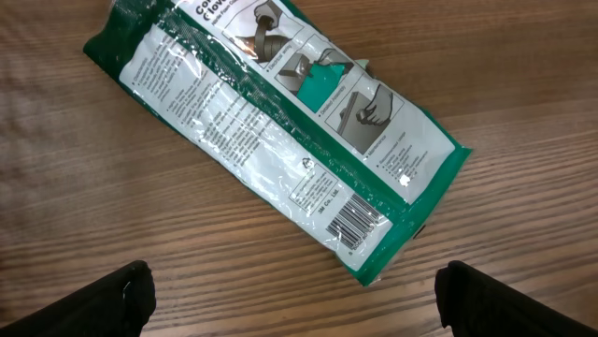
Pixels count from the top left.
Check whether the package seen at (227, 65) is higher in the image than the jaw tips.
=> Yes.
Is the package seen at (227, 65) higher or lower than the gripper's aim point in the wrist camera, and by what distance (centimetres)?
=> The package is 4.4 centimeters up.
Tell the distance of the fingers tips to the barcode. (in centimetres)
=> Something like 14.4 centimeters.
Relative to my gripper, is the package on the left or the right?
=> Confirmed: left.
